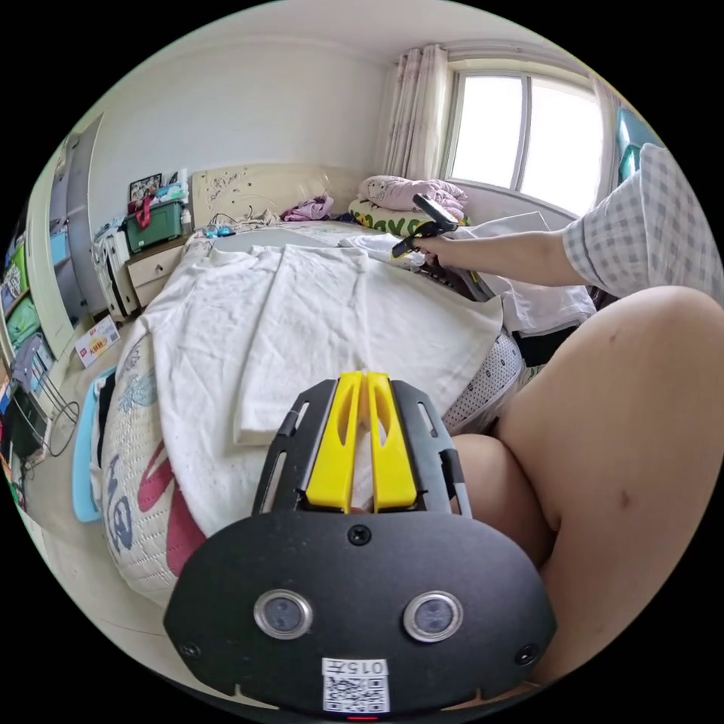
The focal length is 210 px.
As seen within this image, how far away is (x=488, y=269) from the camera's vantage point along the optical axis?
1.240 ft

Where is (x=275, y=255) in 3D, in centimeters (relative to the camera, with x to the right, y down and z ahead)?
(-28.3, -35.9, 58.9)

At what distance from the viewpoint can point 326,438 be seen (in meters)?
0.08

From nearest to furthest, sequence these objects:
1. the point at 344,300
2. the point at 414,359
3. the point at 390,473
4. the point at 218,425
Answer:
1. the point at 390,473
2. the point at 218,425
3. the point at 414,359
4. the point at 344,300

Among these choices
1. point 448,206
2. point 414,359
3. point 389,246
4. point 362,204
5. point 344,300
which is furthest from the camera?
point 362,204

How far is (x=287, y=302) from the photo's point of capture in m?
0.35

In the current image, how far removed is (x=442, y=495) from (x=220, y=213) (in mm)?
2436

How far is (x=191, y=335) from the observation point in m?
0.27

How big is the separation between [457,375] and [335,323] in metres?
0.19

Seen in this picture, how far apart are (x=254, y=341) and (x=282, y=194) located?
229.5 centimetres

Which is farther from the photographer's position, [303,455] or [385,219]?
[385,219]

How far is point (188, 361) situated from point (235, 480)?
18.6cm

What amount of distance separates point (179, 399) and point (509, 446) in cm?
34.4

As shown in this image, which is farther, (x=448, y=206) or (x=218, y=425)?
(x=448, y=206)

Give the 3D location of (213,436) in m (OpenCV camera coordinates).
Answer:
(-0.134, 0.061, 0.155)

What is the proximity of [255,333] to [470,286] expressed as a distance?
528 millimetres

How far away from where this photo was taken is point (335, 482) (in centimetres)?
6.5

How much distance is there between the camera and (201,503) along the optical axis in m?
0.11

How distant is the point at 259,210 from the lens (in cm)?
157.0

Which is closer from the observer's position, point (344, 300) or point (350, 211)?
point (344, 300)

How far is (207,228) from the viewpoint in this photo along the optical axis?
1247mm

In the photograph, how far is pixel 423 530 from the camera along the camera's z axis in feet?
0.15

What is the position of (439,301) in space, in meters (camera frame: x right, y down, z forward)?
(0.162, -0.144, 0.432)
